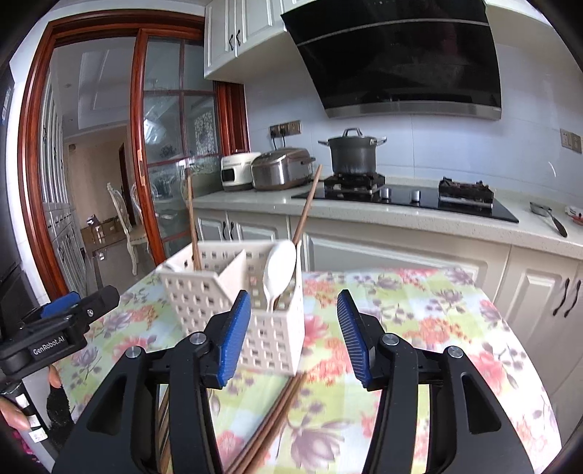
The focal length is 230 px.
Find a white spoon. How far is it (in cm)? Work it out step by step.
Pixel: (280, 265)
Endpoints: (263, 272), (291, 278)
Apparent span = √((291 − 263)² + (278 − 272)²) = 29 px
True span ≈ 3.0 cm
Distance = focal length × true span ÷ apparent span = 230 × 3.0 ÷ 29 = 23.8 cm
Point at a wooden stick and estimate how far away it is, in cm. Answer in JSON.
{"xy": [197, 264], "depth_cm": 27.2}
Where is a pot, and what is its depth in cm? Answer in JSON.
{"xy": [353, 152], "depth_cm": 80.2}
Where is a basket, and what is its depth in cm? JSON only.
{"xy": [233, 267], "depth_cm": 24.2}
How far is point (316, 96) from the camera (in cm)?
113.8
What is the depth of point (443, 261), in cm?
52.6
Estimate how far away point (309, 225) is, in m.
0.77
